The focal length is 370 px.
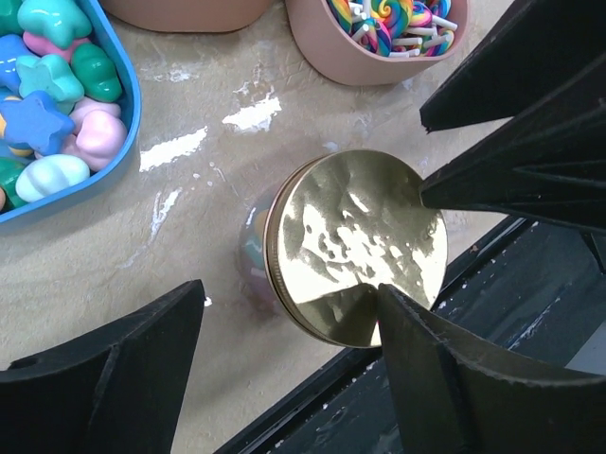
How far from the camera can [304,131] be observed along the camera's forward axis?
213 millimetres

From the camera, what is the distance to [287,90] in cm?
20.9

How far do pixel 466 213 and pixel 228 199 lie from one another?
0.170 meters

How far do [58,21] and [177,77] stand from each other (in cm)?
5.5

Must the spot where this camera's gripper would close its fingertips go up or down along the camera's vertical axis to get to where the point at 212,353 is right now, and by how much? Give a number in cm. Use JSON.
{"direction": "down", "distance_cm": 3.8}

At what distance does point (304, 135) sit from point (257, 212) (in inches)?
2.18

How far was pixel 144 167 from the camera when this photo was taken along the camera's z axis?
0.176m

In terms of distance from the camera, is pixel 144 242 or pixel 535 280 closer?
pixel 144 242

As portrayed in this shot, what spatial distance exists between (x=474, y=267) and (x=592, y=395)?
23.7cm

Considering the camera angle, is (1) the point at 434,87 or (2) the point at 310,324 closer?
(2) the point at 310,324

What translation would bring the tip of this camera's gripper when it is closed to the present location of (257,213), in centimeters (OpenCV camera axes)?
(-1.9, -3.3, 4.3)

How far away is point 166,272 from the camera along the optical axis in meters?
0.179

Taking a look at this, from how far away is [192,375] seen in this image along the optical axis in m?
0.181

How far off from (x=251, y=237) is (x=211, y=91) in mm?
79

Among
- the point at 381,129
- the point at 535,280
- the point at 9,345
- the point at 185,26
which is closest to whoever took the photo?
the point at 9,345

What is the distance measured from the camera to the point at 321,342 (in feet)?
0.691

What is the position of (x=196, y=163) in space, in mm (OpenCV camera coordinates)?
(-57, -34, 187)

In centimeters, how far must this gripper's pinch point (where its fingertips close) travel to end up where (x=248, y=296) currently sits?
5.4

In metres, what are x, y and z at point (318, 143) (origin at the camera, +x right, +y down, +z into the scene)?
(0.005, -0.051, 0.216)

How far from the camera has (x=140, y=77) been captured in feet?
0.582

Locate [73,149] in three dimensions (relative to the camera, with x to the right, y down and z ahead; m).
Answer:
(-0.091, -0.031, 0.140)

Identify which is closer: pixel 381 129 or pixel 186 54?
pixel 186 54

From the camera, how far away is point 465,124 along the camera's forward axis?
16.5 cm

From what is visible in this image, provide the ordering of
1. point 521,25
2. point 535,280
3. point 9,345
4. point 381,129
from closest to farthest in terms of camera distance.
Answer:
point 521,25, point 9,345, point 381,129, point 535,280

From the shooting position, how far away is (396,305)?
0.384 feet

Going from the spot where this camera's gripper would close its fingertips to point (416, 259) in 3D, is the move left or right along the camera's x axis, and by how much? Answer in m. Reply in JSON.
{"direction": "right", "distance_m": 0.053}

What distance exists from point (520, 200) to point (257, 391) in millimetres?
154
